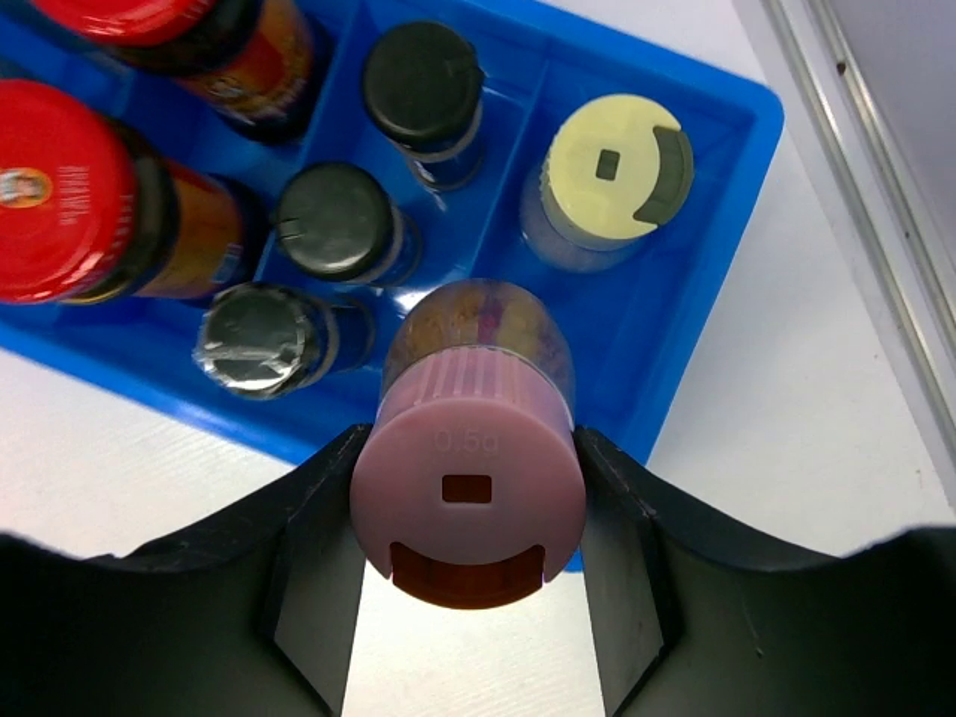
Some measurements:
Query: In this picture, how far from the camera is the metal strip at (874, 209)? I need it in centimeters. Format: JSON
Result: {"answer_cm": 30.7}
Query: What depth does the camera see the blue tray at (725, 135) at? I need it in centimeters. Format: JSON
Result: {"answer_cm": 23.7}
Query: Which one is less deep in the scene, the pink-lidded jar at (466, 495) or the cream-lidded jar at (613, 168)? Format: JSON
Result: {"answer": "pink-lidded jar"}
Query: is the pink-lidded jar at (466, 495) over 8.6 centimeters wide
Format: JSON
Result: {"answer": false}
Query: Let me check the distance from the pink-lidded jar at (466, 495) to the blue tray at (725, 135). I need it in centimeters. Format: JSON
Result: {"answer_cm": 19.9}
